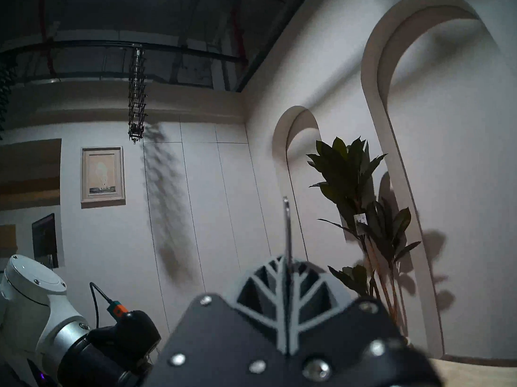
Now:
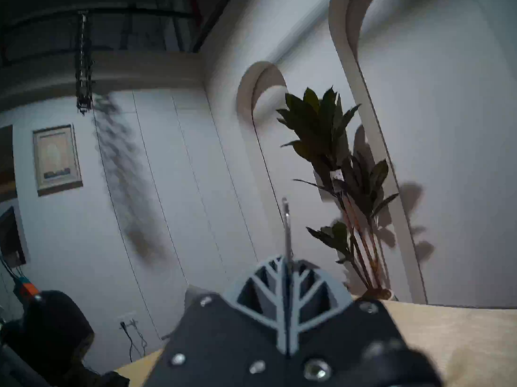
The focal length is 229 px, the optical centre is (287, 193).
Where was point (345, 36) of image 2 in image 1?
[376, 87]
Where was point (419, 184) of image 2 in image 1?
[443, 233]
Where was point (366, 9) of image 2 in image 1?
[398, 61]
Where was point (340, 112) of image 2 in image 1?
[367, 158]
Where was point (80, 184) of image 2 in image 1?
[123, 202]
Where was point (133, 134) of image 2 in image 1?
[177, 162]
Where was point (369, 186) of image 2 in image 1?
[393, 232]
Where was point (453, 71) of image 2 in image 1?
[478, 124]
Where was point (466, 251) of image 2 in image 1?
[486, 303]
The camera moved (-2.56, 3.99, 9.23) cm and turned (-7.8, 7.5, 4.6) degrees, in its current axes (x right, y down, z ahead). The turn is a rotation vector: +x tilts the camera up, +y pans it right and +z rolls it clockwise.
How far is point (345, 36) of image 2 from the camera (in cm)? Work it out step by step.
In image 1: (376, 87)
Lens distortion: too large to triangulate
Depth: about 143.9 cm
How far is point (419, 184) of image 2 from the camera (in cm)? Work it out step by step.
In image 1: (443, 233)
Lens distortion: too large to triangulate
Depth: about 134.3 cm
